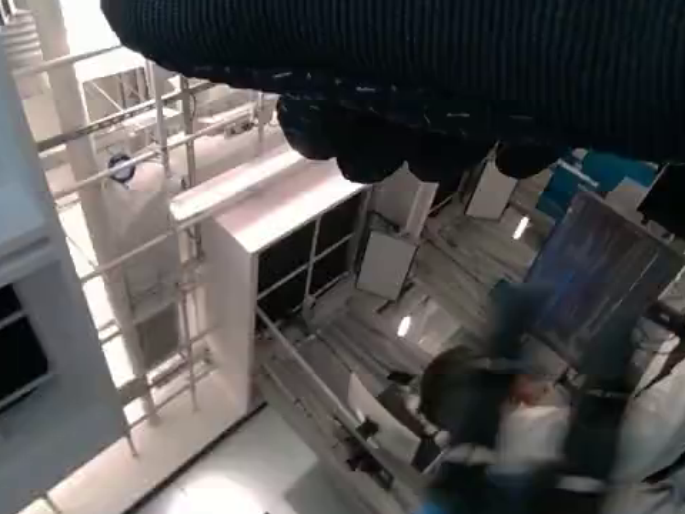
Query: How long would a straight line from the surface at [400, 0] to the surface at [597, 30] be? I need it in millimetres. Digits only.
Result: 21
Query: Find the distance between the surface at [597, 30] and the camera. I need it in millimetres. Digits only.
Result: 53
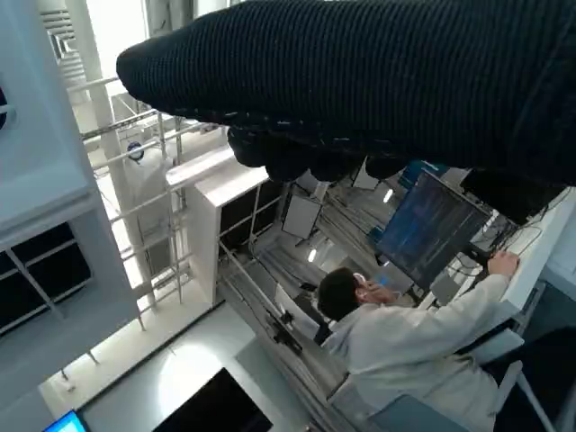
Query: Find the distance between the surface at [348, 303] and the camera. I need it in millimetres. Digits only.
Result: 1284
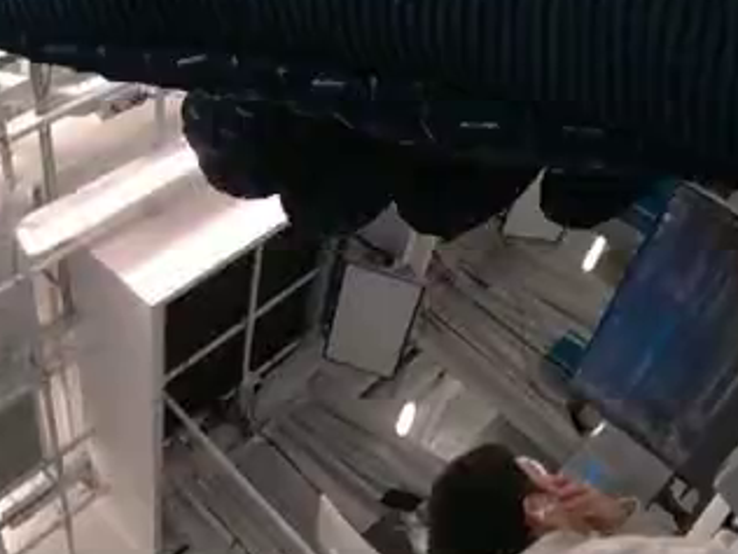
Query: Find the distance between the surface at [622, 22] and the camera. I need it in millimetres. Digits only.
Result: 63
